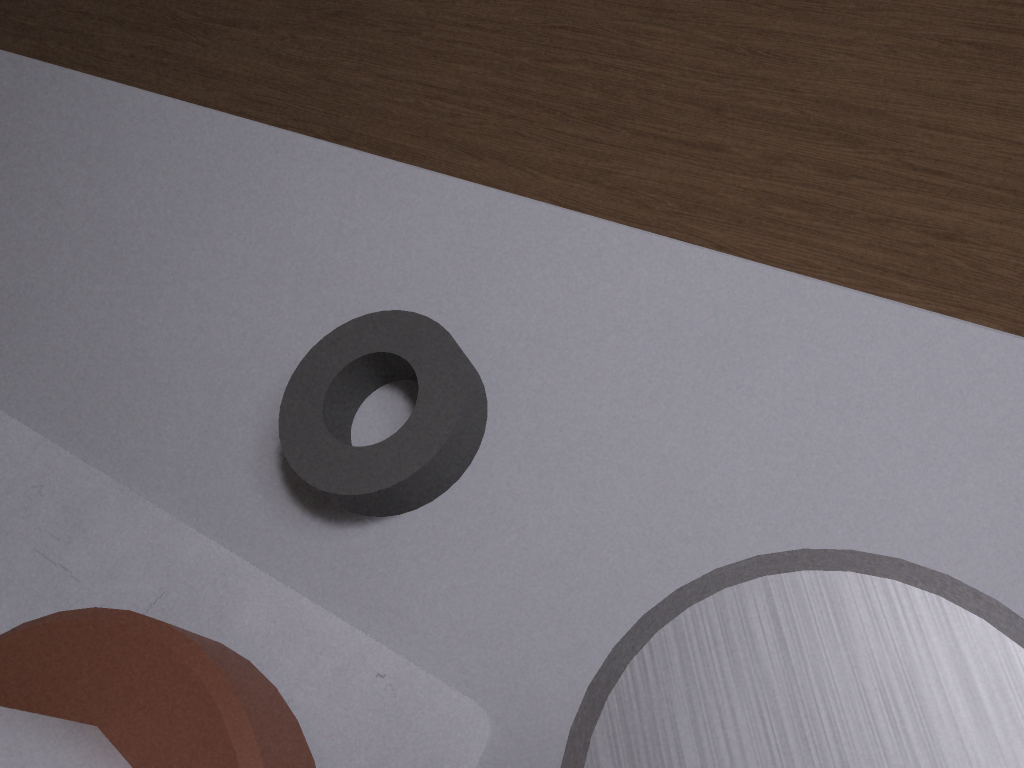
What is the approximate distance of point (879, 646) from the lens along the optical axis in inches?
4.14

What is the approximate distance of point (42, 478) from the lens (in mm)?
326

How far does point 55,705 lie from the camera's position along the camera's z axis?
238 mm

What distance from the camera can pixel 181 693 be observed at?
228 millimetres

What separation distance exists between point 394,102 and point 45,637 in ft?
3.850

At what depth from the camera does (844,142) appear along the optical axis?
1.042m

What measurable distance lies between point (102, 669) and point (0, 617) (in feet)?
0.294

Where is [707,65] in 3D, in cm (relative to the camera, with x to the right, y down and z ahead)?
(25.1, -40.9, 116.2)

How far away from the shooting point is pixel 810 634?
0.355ft

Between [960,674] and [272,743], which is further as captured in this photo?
[272,743]

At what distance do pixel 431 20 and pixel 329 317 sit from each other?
1.186 m

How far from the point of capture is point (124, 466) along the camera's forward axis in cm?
31.8

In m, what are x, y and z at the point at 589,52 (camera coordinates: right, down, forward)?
(0.106, -0.455, 1.240)

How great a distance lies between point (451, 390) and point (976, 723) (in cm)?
18.5

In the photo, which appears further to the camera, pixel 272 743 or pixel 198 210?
pixel 198 210

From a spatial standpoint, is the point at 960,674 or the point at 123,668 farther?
the point at 123,668

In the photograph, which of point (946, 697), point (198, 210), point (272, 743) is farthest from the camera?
point (198, 210)

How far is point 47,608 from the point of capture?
298mm

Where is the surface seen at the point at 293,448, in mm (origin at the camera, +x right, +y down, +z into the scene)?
(-66, 20, 275)

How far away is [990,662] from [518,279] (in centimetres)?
21.8

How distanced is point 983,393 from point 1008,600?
0.179 ft

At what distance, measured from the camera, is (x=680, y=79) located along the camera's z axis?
1.165 meters

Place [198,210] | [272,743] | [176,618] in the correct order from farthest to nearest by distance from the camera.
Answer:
[198,210], [176,618], [272,743]
